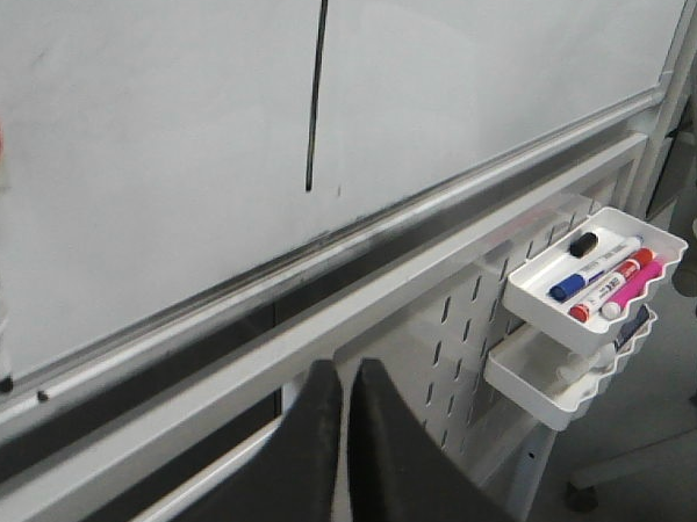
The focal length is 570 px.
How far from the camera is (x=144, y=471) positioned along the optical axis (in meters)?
0.242

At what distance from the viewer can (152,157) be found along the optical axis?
0.183 m

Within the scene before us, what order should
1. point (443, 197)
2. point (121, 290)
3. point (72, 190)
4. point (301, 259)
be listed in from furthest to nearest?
1. point (443, 197)
2. point (301, 259)
3. point (121, 290)
4. point (72, 190)

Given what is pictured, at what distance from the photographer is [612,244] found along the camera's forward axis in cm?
56.0

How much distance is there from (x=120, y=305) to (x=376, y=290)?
0.154 meters

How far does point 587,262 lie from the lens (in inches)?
21.13

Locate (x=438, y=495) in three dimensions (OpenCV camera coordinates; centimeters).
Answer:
(1.1, 2.8, 7.0)

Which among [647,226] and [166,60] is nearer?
[166,60]

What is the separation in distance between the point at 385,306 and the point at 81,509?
0.176 m

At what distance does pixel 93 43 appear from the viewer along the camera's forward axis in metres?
0.154

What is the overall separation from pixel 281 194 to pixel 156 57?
78 mm

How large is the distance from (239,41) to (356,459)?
0.144m

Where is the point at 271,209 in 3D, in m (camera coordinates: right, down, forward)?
(-0.032, -0.021, 0.233)

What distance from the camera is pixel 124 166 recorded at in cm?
17.7

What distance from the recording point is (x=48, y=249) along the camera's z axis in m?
0.171

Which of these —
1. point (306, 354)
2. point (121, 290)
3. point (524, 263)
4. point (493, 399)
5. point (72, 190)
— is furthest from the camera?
point (493, 399)

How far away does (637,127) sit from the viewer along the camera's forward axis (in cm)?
55.8

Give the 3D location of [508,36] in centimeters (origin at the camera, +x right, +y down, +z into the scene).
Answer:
(8.6, -12.1, 30.6)

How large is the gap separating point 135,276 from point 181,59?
75mm

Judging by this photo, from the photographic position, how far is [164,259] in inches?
8.06

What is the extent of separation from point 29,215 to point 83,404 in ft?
0.252

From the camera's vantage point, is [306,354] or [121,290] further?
[306,354]

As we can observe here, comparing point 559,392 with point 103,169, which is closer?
point 103,169
